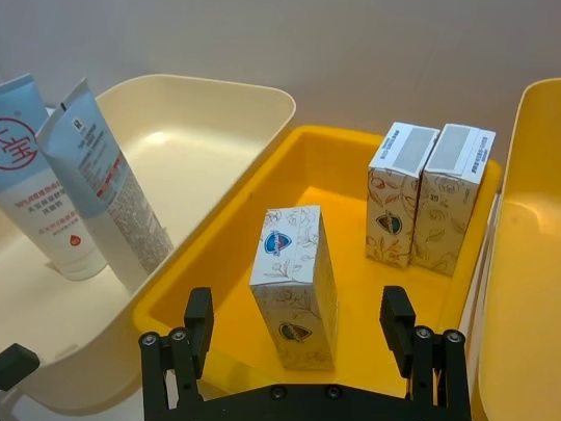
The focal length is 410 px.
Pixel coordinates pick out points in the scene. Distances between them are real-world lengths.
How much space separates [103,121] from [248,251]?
6.00 inches

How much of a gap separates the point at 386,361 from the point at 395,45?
0.260 meters

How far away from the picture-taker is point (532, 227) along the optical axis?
358 millimetres

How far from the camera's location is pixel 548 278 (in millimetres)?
321

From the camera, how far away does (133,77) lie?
536mm

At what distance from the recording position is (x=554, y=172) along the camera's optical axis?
0.354m

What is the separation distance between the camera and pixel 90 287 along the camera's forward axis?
0.369 meters

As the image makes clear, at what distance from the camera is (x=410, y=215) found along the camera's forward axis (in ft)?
0.964

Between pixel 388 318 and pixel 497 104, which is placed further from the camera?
pixel 497 104

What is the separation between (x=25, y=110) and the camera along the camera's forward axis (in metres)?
0.293

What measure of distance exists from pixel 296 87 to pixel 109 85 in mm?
294

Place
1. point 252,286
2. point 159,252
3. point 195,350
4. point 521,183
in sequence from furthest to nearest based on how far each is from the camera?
point 521,183 > point 159,252 > point 252,286 > point 195,350

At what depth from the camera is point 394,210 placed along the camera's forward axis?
0.298m

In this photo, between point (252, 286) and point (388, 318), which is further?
point (252, 286)

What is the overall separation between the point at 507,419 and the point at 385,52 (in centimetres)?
29.7

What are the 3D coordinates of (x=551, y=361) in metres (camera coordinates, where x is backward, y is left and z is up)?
(-0.275, -0.183, -0.102)

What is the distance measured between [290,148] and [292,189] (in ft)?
0.146

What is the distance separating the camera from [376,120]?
16.23 inches

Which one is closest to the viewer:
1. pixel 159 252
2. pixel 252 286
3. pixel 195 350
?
pixel 195 350

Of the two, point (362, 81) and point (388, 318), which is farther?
point (362, 81)

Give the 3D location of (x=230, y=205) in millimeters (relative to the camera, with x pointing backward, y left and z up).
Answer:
(-318, 39, 4)

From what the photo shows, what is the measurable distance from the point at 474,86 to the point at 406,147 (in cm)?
11.0

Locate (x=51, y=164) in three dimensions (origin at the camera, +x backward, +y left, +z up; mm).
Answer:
(-231, 131, 26)
